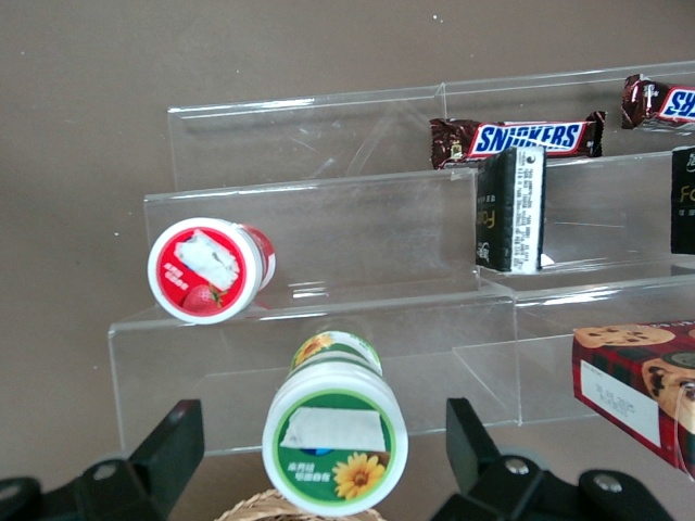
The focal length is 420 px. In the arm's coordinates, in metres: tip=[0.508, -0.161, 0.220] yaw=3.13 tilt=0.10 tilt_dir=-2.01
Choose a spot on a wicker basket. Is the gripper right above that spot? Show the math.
Wicker basket: pixel (266, 505)
Going straight down, the gripper lands at: (326, 404)
Error right in the picture ≈ -0.061 m
Error up in the picture ≈ -0.163 m
Picture right, in the arm's axes = (cos(yaw), sin(yaw)) = (cos(3.13), sin(3.13)) = (-1.000, 0.012)
Picture up, in the arm's axes = (-sin(yaw), cos(yaw)) = (-0.012, -1.000)
Move = error right × picture right + error up × picture up = -0.061 × (-1.000, 0.012) + (-0.163) × (-0.012, -1.000) = (0.063, 0.162) m
Goal = tip + move = (0.508, -0.161) + (0.063, 0.162) = (0.571, 0.001) m
Distance to move = √(0.063² + 0.162²) = 0.174 m
Lined up (within 0.02 m)? 0.174 ≥ 0.02, so no
